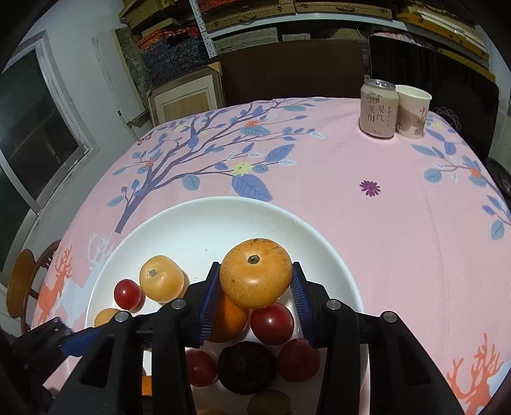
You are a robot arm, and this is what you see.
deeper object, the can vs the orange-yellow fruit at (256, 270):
The can
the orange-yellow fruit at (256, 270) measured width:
43 millimeters
